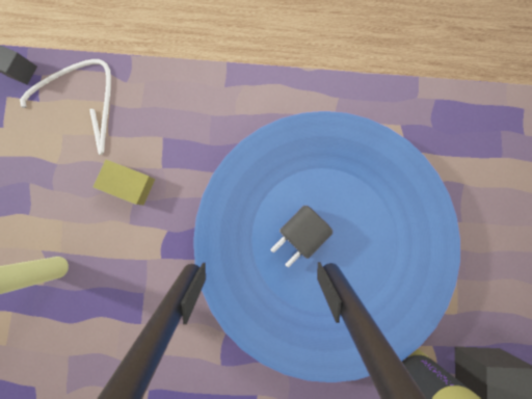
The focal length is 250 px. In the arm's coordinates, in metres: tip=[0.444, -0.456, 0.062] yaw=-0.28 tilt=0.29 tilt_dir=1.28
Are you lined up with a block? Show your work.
Block: at (124, 183)
Going straight down, the gripper lands at: (261, 248)
Offset right in the image ≈ -0.127 m
Offset up in the image ≈ 0.063 m
Image right, in the arm's axes = (cos(yaw), sin(yaw)) = (cos(-0.28), sin(-0.28)) = (0.961, -0.276)
Image up, in the arm's axes = (-sin(yaw), cos(yaw)) = (0.276, 0.961)
Move = offset right × image right + offset up × image up = -0.127 × (0.961, -0.276) + 0.063 × (0.276, 0.961) = (-0.105, 0.096) m
New position = tip + move = (0.444, -0.456) + (-0.105, 0.096) = (0.339, -0.360) m
Distance to move = √((-0.105)² + 0.096²) = 0.142 m
Lined up (within 0.02 m)? 0.142 ≥ 0.02, so no
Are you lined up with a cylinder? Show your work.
Cylinder: at (31, 273)
Going straight down, the gripper lands at: (261, 248)
Offset right in the image ≈ -0.186 m
Offset up in the image ≈ -0.015 m
Image right, in the arm's axes = (cos(yaw), sin(yaw)) = (cos(-0.28), sin(-0.28)) = (0.961, -0.276)
Image up, in the arm's axes = (-sin(yaw), cos(yaw)) = (0.276, 0.961)
Move = offset right × image right + offset up × image up = -0.186 × (0.961, -0.276) + (-0.015) × (0.276, 0.961) = (-0.183, 0.037) m
New position = tip + move = (0.444, -0.456) + (-0.183, 0.037) = (0.261, -0.419) m
Distance to move = √((-0.183)² + 0.037²) = 0.187 m
Lined up (within 0.02 m)? 0.187 ≥ 0.02, so no
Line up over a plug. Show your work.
Plug: at (304, 233)
Going straight down, the gripper lands at: (261, 248)
Offset right in the image ≈ 0.038 m
Offset up in the image ≈ 0.016 m
Image right, in the arm's axes = (cos(yaw), sin(yaw)) = (cos(-0.28), sin(-0.28)) = (0.961, -0.276)
Image up, in the arm's axes = (-sin(yaw), cos(yaw)) = (0.276, 0.961)
Move = offset right × image right + offset up × image up = 0.038 × (0.961, -0.276) + 0.016 × (0.276, 0.961) = (0.041, 0.005) m
New position = tip + move = (0.444, -0.456) + (0.041, 0.005) = (0.485, -0.451) m
Distance to move = √(0.041² + 0.005²) = 0.041 m
Lined up to begin with (within 0.02 m)? 0.041 ≥ 0.02, so no
